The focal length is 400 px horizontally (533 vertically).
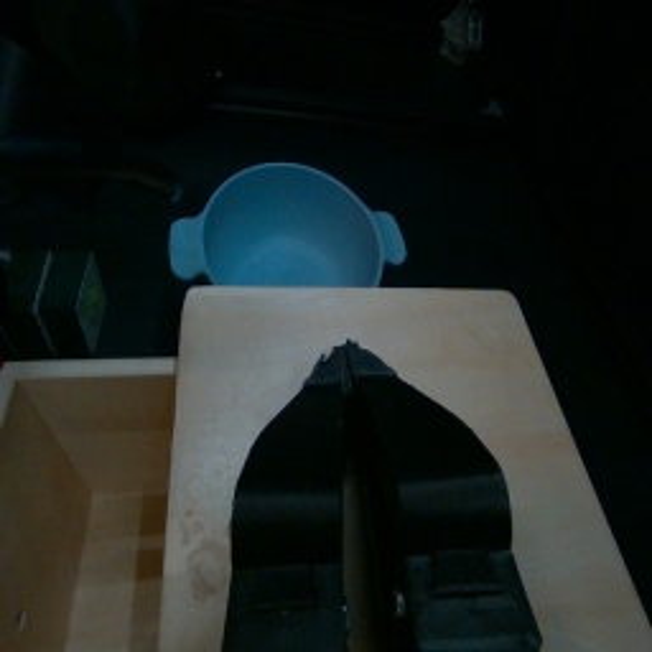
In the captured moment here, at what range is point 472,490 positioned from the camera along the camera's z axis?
0.237 feet

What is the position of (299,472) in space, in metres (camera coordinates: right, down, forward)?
(-0.006, 0.022, 0.077)

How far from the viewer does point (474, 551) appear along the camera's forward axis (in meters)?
0.071

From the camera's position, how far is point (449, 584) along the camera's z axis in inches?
2.70

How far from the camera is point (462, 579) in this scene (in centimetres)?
6.9

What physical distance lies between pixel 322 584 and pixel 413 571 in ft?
0.053

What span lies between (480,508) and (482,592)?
0.034 ft

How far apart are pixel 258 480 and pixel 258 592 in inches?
0.57

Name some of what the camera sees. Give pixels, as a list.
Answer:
- blue bowl [289, 227]
- wooden board [383, 345]

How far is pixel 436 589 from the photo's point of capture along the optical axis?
0.224ft

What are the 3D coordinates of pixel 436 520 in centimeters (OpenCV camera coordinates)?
(1.9, 2.6, 7.1)

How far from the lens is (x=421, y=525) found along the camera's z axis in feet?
0.233

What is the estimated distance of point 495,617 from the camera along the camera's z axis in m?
0.065

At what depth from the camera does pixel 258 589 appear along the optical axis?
0.069 meters
